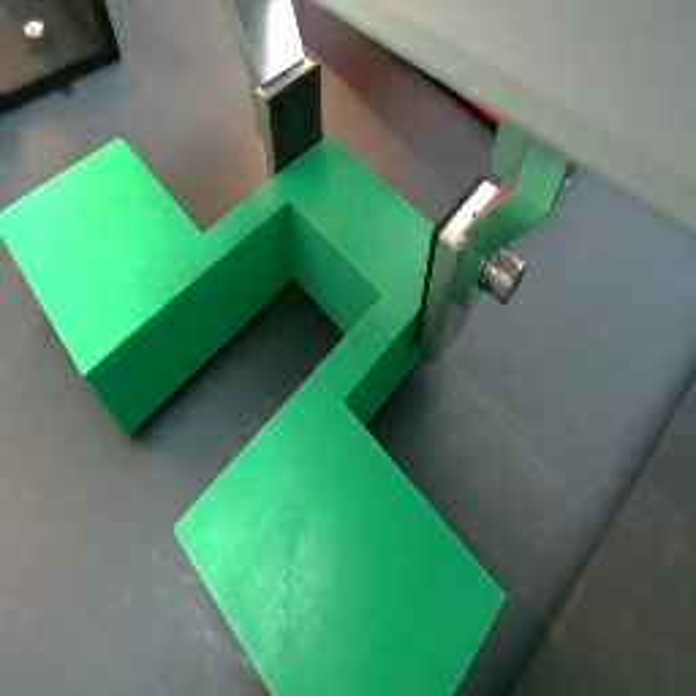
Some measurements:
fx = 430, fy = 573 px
Estimate the distance from the camera to point [262, 648]. Report lengths in centimeters.
Answer:
9.3 centimetres.
Which object, point [159, 278] or point [398, 123], has more distance to the camera?
Answer:
Point [398, 123].
what is distance between point [398, 123] and point [159, 278]
Report lengths in centimeters.
Answer:
13.5 centimetres.
I need the depth offset of point [159, 85] relative to point [292, 596], please. Report lengths in centimeters.
Answer:
12.1 centimetres.
Please tell me the depth of point [47, 637] as seen from the camera. Report lengths in centimeters.
Answer:
11.3 centimetres.
what is distance of point [47, 275] to the camera
Report lengths in centimeters.
Answer:
13.5 centimetres.
Between point [47, 637] and point [262, 648], how far is it in centimeters?
Answer:
6.6 centimetres.
